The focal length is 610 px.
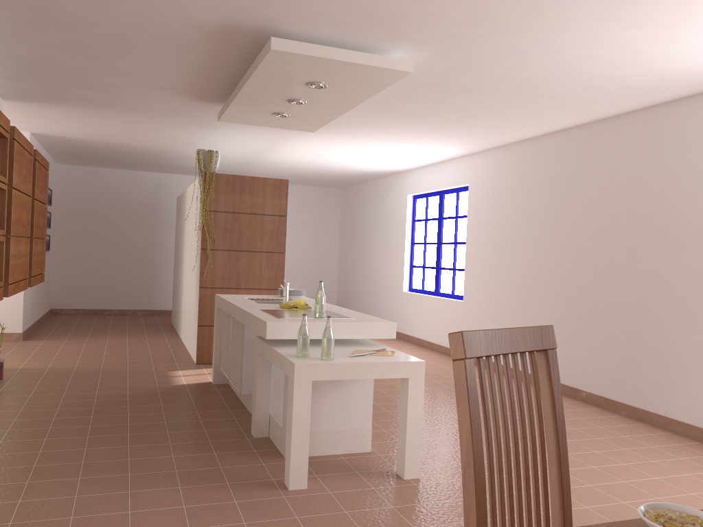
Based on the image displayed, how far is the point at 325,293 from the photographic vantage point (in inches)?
463

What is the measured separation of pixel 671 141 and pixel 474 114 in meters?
1.58

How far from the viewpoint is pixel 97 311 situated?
10.3 meters

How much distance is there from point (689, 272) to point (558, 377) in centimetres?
365

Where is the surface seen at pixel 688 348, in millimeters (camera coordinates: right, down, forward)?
(2457, 619, 4441)

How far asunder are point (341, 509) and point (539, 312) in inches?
148

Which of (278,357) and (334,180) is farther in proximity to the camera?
(334,180)

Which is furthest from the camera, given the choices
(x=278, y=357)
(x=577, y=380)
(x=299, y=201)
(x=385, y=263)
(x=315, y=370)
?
(x=299, y=201)

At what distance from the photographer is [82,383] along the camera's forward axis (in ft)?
17.2

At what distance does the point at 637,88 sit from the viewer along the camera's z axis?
14.4 feet

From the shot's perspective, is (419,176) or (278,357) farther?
(419,176)

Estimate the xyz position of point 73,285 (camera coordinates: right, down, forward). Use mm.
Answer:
(-4659, 374, 10215)

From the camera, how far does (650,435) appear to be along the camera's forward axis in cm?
442

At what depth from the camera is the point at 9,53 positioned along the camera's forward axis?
422cm

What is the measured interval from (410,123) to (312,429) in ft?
10.9

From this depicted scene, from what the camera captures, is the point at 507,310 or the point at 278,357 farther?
the point at 507,310

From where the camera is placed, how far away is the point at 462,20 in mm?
3280

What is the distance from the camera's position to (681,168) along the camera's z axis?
15.0ft

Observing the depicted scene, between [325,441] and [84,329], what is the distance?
603 centimetres

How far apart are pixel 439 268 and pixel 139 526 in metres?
6.07

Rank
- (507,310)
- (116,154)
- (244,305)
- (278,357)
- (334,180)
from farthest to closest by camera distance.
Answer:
(334,180)
(116,154)
(507,310)
(244,305)
(278,357)

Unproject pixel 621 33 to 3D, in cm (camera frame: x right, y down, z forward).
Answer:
(149, -127, 336)

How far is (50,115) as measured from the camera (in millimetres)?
6244
